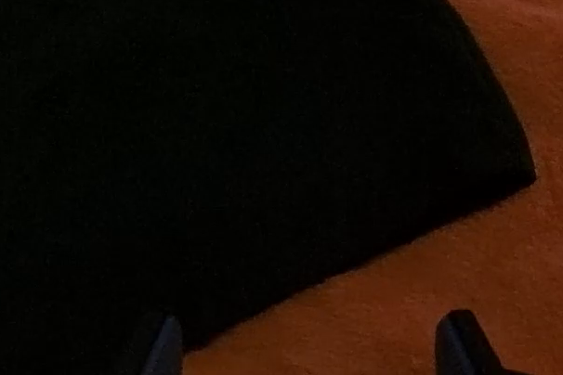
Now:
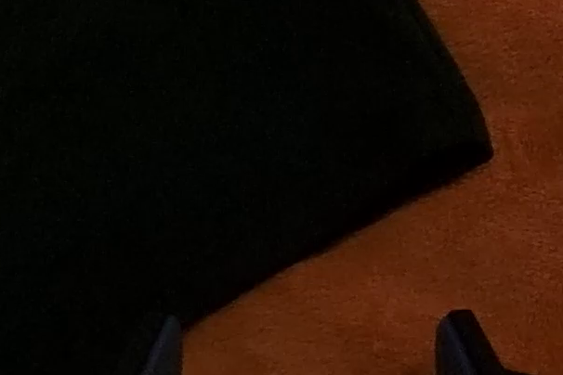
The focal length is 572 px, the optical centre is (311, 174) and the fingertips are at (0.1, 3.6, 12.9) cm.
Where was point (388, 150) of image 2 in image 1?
[435, 171]
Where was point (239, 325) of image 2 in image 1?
[275, 333]
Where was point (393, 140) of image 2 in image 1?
[440, 161]
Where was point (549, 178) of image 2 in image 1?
out of view
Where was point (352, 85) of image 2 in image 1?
[402, 104]
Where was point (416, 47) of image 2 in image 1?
[467, 71]
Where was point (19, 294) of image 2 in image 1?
[44, 286]
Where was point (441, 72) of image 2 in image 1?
[489, 98]
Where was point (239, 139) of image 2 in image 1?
[284, 148]
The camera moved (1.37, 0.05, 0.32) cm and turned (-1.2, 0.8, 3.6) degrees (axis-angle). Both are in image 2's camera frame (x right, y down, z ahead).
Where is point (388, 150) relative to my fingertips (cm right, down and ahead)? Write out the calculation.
Same point in image 1: (435, 171)
Lens distortion: small
Corrected for the turn = (435, 171) rotated by (1.2, -0.8, -3.6) degrees = (426, 152)
Parallax in x = 426 - 388 = 38 px
Pixels from centre = 426 - 311 = 115 px
Depth = (focal length * move right - pixels from centre * move ahead) / parallax = (572 * 1.37 - 115 * 0.32) / 38 = (783.64 - 36.8) / 38 = 746.84 / 38 = 19.7 cm
Right of the camera = (x - centre x) * depth / focal length = (388 - 311) * 19.7 / 572 = 2.7 cm
Down from the camera = (y - centre y) * depth / focal length = (150 - 174) * 19.7 / 572 = -0.8 cm
Offset = (right, down, depth) - fingertips = (2.7, -0.8, 19.7) - (0.1, 3.6, 12.9) = (2.6, -4.4, 6.8) cm
Between the fingers? no
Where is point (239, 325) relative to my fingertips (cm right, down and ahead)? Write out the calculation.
Same point in image 1: (275, 333)
Lens distortion: small
Corrected for the turn = (275, 333) rotated by (1.2, -0.8, -3.6) degrees = (277, 322)
Parallax in x = 277 - 239 = 38 px
Pixels from centre = 277 - 311 = -34 px
Depth = (focal length * move right - pixels from centre * move ahead) / parallax = (572 * 1.37 - (-34) * 0.32) / 38 = (783.64 - (-10.88)) / 38 = 794.52 / 38 = 20.9 cm
Right of the camera ~ -2.7 cm
Down from the camera ~ 5.7 cm
Offset = (right, down, depth) - fingertips = (-2.7, 5.7, 20.9) - (0.1, 3.6, 12.9) = (-2.8, 2.1, 8.0) cm
Between the fingers? no
